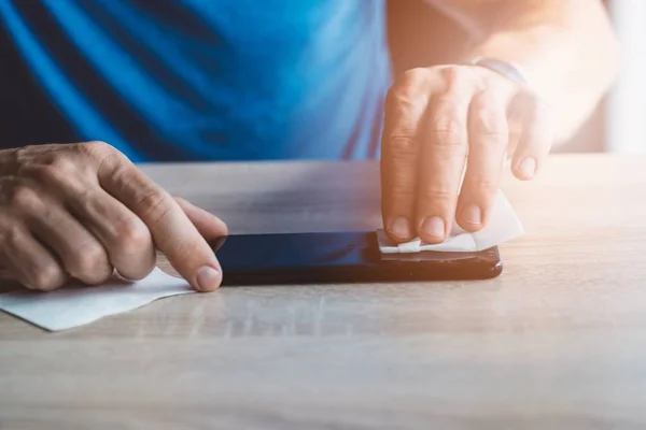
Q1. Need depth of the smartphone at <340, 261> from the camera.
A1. Roughly 60.9 cm

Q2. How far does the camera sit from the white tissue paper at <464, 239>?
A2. Roughly 62.5 cm

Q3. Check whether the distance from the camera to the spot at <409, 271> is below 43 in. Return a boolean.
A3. True

